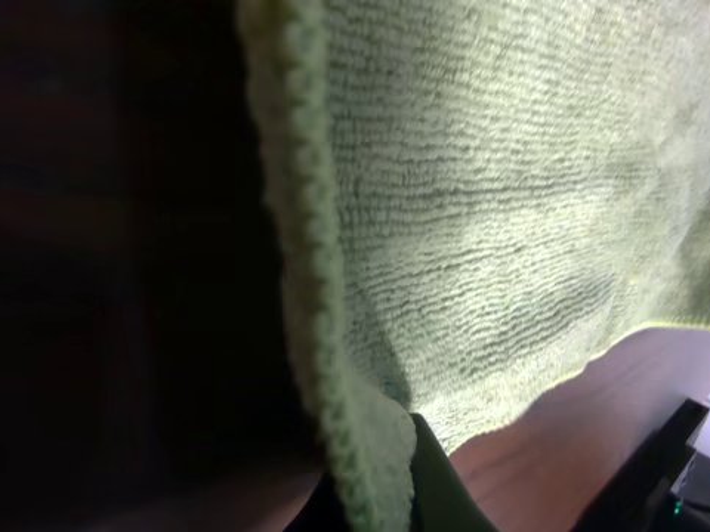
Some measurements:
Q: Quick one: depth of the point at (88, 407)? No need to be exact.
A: Looks like 6 cm.
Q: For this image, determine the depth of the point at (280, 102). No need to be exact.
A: 6 cm.
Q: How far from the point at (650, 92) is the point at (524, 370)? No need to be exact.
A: I get 8 cm.
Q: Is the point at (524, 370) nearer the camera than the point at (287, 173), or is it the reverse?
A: I'd say the point at (287, 173).
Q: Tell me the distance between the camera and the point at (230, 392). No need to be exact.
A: About 7 cm.
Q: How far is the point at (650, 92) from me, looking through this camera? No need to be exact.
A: 12 cm from the camera.
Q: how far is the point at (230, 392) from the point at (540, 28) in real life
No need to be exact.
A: That's roughly 8 cm.
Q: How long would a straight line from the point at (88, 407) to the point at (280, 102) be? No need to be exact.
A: The distance is about 4 cm.
